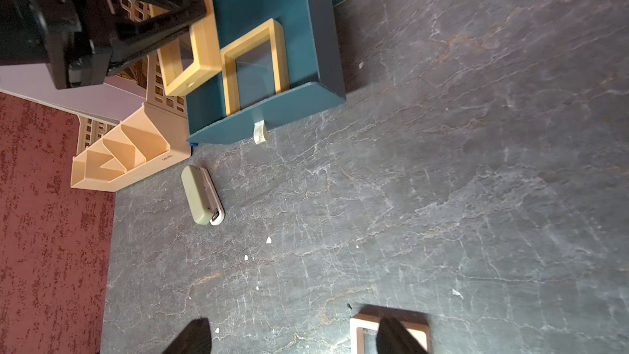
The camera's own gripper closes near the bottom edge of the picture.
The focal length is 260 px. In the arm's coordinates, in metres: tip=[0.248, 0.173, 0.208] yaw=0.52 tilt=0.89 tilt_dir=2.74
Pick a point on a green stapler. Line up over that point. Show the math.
Green stapler: at (201, 196)
Spot straight below the gripper: (411, 280)
Error right in the picture ≈ -0.284 m
Error up in the picture ≈ 0.097 m
Picture right, in the arm's axes = (cos(yaw), sin(yaw)) = (cos(0.52), sin(0.52)) = (0.868, 0.497)
Picture up, in the arm's axes = (-sin(yaw), cos(yaw)) = (-0.497, 0.868)
Move = error right · picture right + error up · picture up = -0.284 · (0.868, 0.497) + 0.097 · (-0.497, 0.868) = (-0.295, -0.057) m
Goal = tip + move = (0.248, 0.173) + (-0.295, -0.057) = (-0.047, 0.116) m
Length of the move = √((-0.295)² + (-0.057)²) = 0.300 m
Lined up before moving (within 0.02 m)? 0.300 ≥ 0.02, so no
